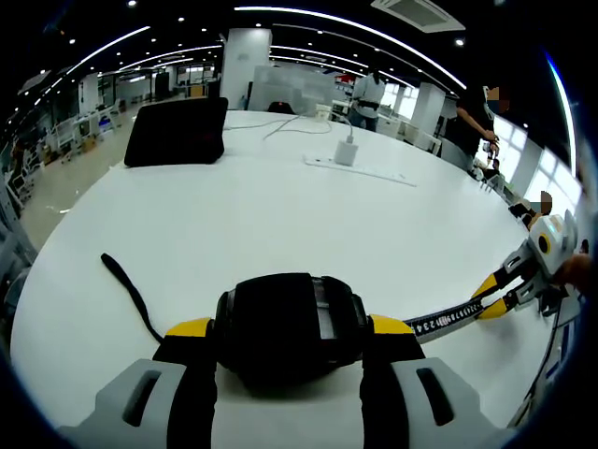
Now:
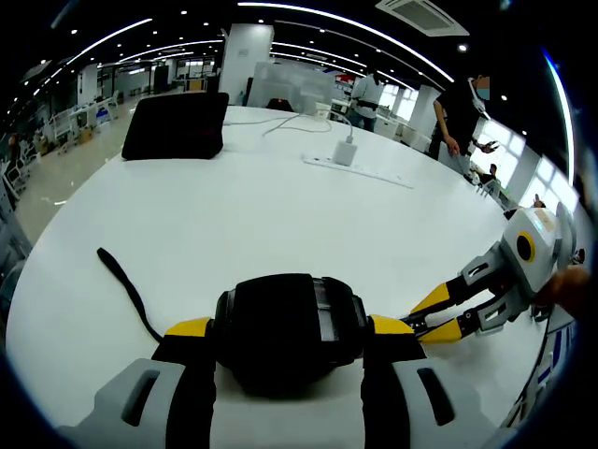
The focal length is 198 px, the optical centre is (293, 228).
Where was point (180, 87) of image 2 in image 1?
[182, 93]
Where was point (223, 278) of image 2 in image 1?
[224, 279]
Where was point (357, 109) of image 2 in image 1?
[358, 110]
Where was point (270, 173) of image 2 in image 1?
[271, 175]
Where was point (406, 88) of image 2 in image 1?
[407, 86]
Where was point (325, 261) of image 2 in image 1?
[327, 261]
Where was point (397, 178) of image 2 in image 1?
[399, 176]
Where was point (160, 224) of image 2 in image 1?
[162, 228]
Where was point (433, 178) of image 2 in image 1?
[436, 175]
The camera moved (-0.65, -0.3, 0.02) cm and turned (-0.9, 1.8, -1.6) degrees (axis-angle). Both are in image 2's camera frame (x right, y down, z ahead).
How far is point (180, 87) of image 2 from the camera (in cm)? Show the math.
Match in image 1: (182, 93)
Lens distortion: too large to triangulate
Depth by eye ≈ 357.9 cm
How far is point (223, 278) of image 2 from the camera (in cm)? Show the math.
Match in image 1: (224, 279)
Lens distortion: small
Without the rotation = (224, 279) rotated by (0.9, -1.8, 1.6) degrees = (216, 274)
Parallax in x = 216 - 223 = -7 px, too small to triangulate
Depth by eye ≈ 17.6 cm
